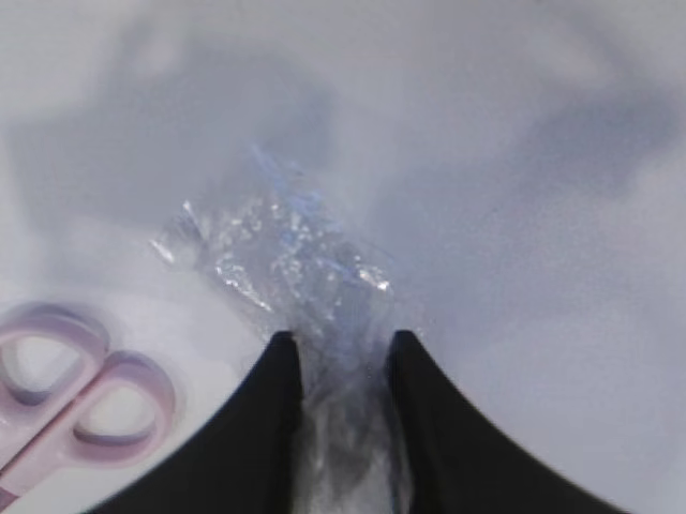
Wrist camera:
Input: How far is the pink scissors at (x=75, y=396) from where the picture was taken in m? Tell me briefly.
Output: Around 0.143m.
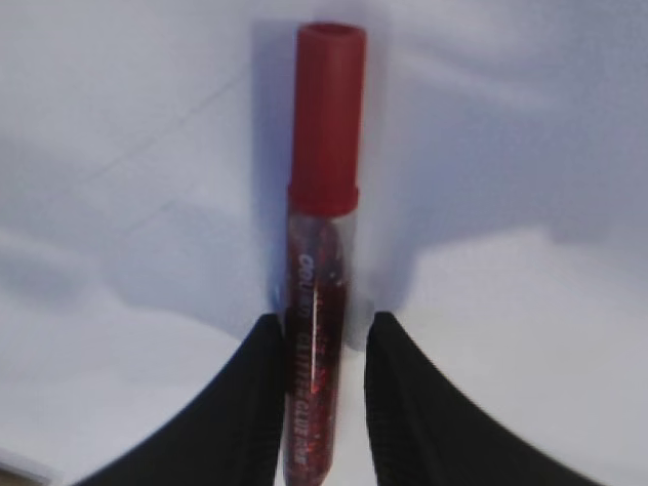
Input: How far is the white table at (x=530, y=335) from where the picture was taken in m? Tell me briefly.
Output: Around 0.127m.
